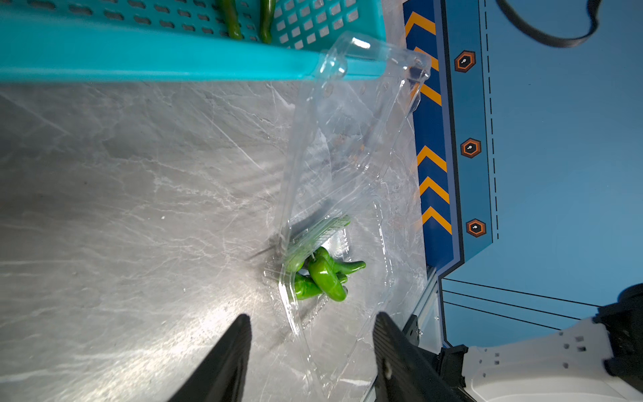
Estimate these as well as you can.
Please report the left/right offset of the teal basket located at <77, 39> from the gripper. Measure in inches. 2.2 in left
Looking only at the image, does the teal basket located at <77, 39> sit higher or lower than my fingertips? higher
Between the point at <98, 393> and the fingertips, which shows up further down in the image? the point at <98, 393>
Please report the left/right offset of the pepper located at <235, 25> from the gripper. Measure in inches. 2.7 in left
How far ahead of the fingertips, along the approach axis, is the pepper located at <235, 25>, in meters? 0.178 m
